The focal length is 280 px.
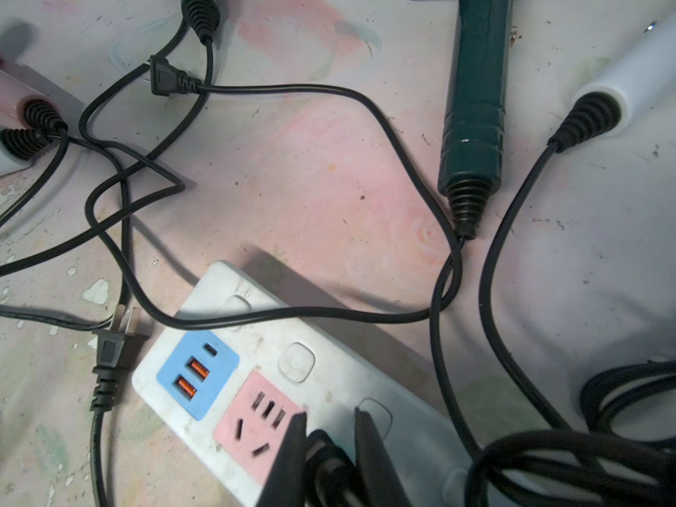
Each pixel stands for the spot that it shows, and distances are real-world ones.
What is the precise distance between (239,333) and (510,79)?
0.797 feet

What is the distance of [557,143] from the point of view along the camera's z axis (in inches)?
6.97

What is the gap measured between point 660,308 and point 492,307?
8.1cm

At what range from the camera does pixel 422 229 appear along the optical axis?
18.4 centimetres

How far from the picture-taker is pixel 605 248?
169mm

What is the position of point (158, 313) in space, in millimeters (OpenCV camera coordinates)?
(-102, 32, 155)

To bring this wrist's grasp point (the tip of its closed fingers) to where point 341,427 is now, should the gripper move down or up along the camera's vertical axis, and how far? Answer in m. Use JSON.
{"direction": "down", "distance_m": 0.019}

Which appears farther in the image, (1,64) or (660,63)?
(1,64)

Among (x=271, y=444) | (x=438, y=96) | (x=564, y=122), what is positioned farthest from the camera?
(x=438, y=96)

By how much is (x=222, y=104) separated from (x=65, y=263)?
0.17 meters

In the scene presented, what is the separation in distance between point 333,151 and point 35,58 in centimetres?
36.1

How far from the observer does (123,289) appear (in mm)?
188

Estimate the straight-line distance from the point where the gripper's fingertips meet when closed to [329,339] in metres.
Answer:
0.05

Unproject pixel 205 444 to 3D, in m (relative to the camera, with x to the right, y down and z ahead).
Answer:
(-0.063, 0.084, 0.129)

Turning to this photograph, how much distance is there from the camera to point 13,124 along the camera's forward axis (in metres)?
0.26

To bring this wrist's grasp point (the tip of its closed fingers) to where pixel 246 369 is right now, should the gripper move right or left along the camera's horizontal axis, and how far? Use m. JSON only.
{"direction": "left", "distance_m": 0.041}

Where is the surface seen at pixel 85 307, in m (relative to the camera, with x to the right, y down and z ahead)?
(-0.180, 0.036, 0.192)

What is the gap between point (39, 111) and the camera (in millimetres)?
232

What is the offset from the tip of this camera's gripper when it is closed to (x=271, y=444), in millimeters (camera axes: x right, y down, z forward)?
(-26, 28, 32)

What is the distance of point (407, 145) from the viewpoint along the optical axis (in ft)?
0.68

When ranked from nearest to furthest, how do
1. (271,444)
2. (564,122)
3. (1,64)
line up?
1. (271,444)
2. (564,122)
3. (1,64)

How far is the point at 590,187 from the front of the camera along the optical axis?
0.18 meters

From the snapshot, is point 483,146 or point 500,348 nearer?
point 500,348

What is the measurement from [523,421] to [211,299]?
17.0 centimetres

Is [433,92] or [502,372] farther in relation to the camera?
[433,92]

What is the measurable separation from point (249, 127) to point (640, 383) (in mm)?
278

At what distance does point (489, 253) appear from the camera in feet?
0.51
